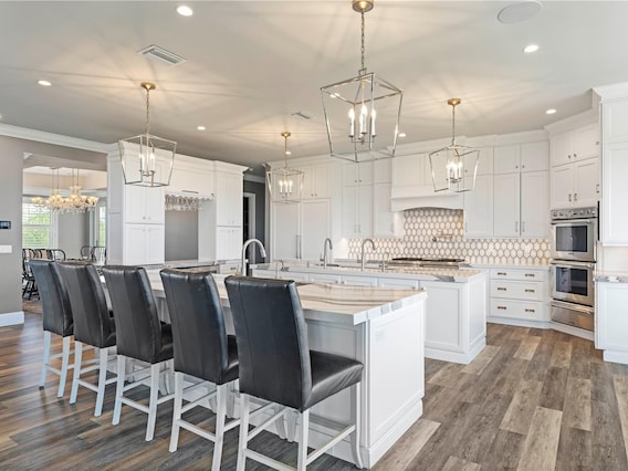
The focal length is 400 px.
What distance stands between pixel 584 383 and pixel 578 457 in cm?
142

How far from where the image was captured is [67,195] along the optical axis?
10963 mm

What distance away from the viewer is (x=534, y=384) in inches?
133

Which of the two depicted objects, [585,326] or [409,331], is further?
[585,326]

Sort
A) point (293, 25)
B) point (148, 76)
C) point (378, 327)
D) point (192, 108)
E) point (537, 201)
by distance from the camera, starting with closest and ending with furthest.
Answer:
point (378, 327) < point (293, 25) < point (148, 76) < point (192, 108) < point (537, 201)

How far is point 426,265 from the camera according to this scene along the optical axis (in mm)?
6161

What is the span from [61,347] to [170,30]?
143 inches

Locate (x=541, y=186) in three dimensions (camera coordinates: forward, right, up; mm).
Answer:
(5633, 3187, 689)

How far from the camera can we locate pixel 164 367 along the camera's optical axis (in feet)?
10.3

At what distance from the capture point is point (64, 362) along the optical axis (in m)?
3.14

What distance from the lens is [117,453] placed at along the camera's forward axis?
231cm

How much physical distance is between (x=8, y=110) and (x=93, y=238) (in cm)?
711

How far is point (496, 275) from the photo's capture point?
5.82 m

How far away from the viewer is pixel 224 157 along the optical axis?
757cm

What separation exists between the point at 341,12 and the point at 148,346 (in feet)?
8.07

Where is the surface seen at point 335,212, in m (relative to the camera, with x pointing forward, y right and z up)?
(7.48, 0.40, 0.42)

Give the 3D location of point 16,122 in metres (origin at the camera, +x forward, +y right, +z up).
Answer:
(5.28, -3.87, 1.47)

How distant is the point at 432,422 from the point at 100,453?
2046mm

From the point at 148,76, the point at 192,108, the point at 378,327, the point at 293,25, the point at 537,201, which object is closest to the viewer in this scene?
the point at 378,327

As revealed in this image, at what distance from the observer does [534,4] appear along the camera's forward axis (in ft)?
8.48

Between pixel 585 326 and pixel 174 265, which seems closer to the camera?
pixel 585 326

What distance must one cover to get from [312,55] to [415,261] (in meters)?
4.14

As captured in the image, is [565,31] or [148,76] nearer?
[565,31]
